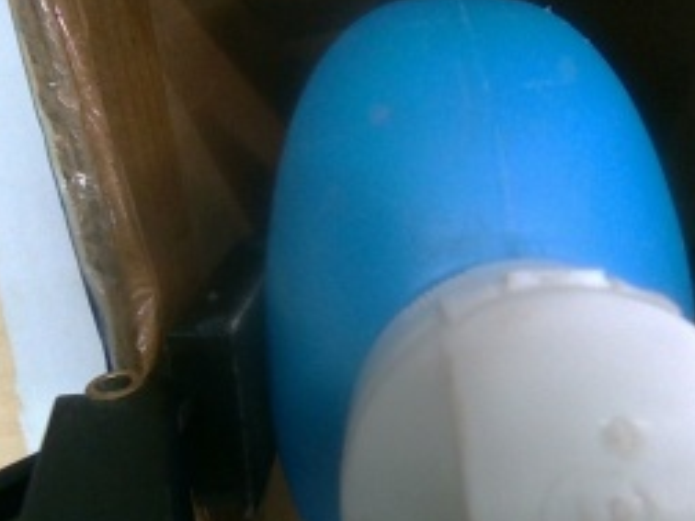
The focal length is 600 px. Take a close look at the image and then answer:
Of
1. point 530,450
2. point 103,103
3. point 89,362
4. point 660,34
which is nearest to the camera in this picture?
point 530,450

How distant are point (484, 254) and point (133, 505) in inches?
1.72

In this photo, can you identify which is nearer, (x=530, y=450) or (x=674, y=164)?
(x=530, y=450)

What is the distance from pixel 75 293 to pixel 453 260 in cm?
22.2

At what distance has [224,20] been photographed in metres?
0.13

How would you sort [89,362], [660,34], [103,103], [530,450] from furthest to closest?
[89,362] → [660,34] → [103,103] → [530,450]

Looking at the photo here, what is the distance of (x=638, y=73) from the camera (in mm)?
123

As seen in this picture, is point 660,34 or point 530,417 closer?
point 530,417

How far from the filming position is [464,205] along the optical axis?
69 millimetres

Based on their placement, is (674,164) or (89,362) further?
(89,362)

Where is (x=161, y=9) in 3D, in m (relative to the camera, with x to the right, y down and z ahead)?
(-0.029, -0.039, 0.096)

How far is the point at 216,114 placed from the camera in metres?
0.12

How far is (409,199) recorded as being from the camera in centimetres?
7.0

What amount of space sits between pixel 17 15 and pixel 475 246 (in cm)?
5.6

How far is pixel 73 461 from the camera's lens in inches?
2.51

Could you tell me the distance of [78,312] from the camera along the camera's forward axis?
0.25 m

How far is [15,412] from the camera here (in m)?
0.28

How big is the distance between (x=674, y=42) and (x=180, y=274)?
0.323 ft

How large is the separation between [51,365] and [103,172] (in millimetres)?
216

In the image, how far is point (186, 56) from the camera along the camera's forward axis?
104mm

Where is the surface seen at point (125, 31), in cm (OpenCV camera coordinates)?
(-2.9, -3.1, 8.3)

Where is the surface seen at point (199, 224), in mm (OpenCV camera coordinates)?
(-20, -5, 84)

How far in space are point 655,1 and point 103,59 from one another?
0.333 ft
